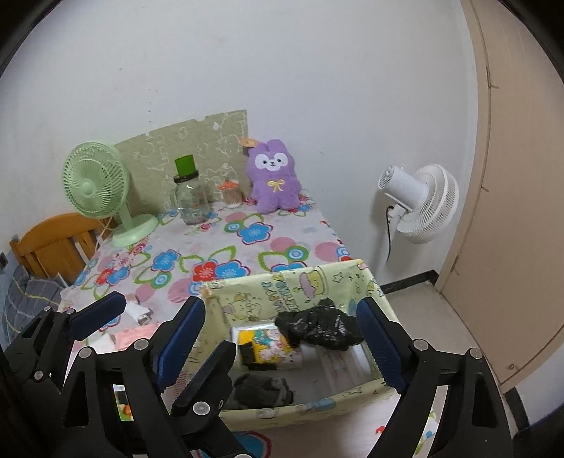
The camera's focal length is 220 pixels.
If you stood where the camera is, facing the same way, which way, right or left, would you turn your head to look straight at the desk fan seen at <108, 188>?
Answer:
left
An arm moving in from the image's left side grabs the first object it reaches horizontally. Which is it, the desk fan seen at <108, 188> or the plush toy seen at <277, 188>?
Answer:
the desk fan
